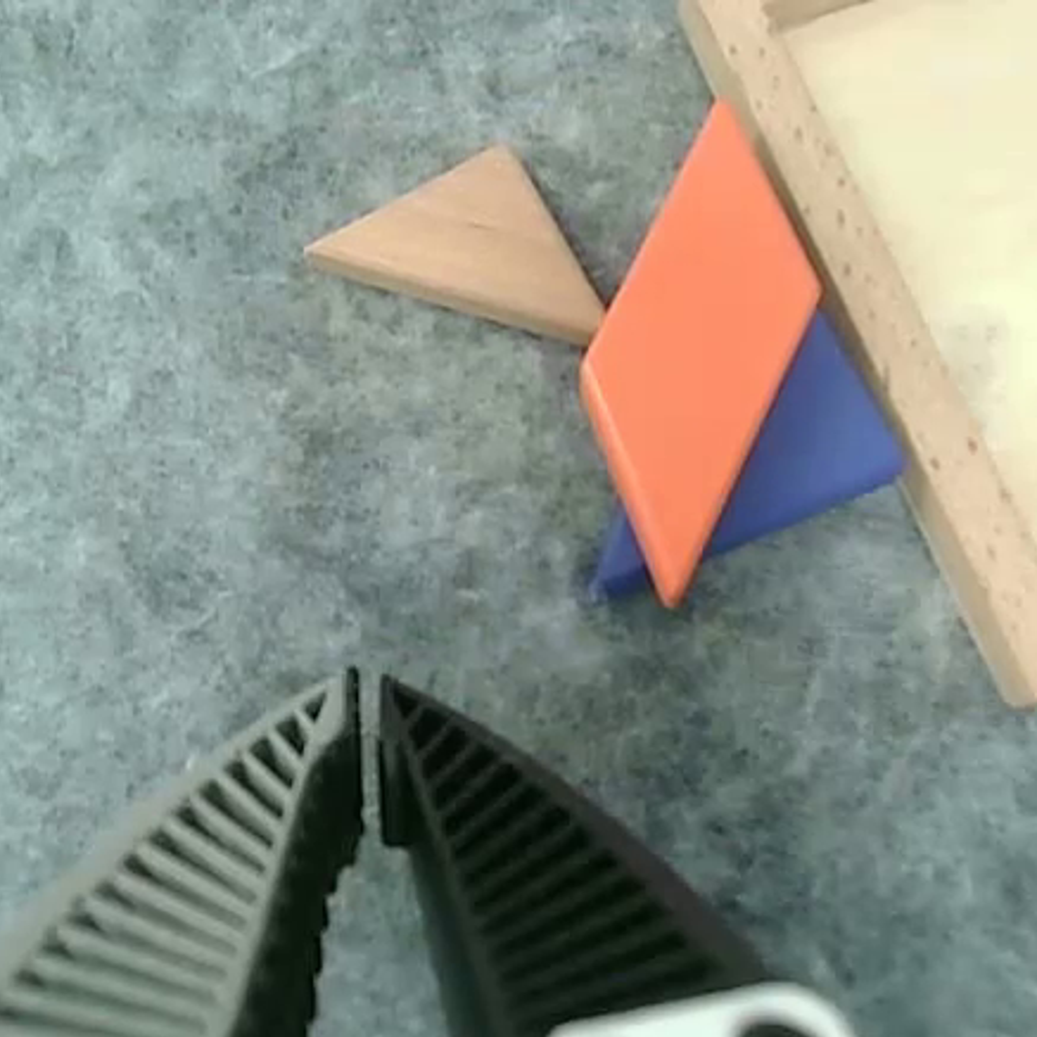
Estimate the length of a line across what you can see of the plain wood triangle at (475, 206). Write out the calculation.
Physical size ~ 2.2 cm
Edge pixels: (446, 308), (492, 148)
Size in pixels = sqrt((492 - 446)**2 + (308 - 148)**2) = 166 px
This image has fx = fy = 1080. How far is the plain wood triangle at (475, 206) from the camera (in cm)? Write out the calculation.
Depth = focal length * physical size / size in pixels = 1080 * 2.2 / 166 = 14.3 cm
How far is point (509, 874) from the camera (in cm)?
9.3
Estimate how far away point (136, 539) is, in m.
0.140
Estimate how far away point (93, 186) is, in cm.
14.9
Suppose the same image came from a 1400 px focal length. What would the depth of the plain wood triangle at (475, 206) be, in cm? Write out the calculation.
Depth = focal length * physical size / size in pixels = 1400 * 2.2 / 166 = 18.6 cm
